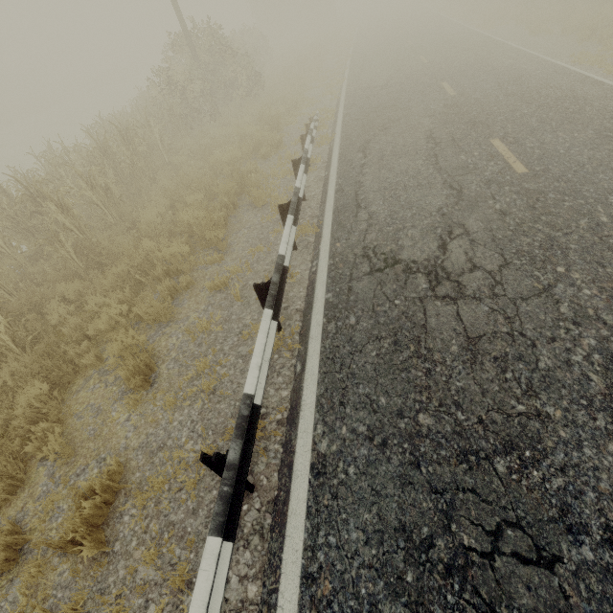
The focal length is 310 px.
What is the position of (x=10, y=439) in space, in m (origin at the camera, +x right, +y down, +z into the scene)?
(-4.02, 1.80, 4.15)

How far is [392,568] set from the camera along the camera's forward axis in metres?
2.31

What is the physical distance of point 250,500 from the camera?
3002mm

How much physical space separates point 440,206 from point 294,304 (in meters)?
3.19

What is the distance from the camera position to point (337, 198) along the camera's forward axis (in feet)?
21.9

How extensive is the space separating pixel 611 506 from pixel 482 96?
10673 mm

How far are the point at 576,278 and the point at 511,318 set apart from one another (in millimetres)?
1055

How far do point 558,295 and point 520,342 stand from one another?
90 centimetres

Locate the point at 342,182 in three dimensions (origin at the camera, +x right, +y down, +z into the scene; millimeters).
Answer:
(840, -2902, 7172)

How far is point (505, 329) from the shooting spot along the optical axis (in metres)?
3.46

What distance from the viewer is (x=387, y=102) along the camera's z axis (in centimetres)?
1074

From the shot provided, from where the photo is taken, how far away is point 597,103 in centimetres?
723

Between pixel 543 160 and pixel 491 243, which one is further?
pixel 543 160

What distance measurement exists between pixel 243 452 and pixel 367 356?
1794 mm

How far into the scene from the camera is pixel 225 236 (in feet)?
22.6

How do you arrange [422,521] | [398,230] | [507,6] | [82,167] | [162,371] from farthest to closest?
[507,6] → [82,167] → [398,230] → [162,371] → [422,521]

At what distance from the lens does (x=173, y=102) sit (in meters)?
12.0

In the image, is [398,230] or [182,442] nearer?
[182,442]

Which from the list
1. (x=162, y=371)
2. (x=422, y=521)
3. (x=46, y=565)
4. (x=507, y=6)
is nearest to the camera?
(x=422, y=521)

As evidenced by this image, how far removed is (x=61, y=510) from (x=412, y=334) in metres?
4.39

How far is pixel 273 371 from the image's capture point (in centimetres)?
403

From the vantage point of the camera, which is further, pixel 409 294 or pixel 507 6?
pixel 507 6
